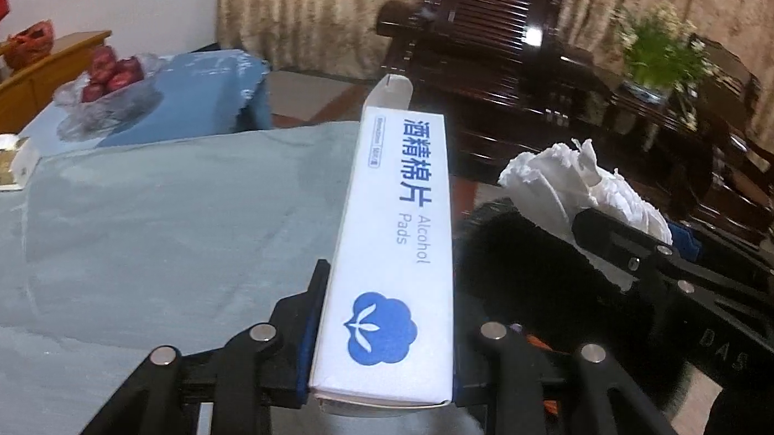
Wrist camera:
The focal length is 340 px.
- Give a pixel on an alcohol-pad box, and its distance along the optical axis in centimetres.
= [398, 235], 9cm
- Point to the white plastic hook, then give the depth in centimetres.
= Not in frame
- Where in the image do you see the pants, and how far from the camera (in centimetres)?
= No pants in view
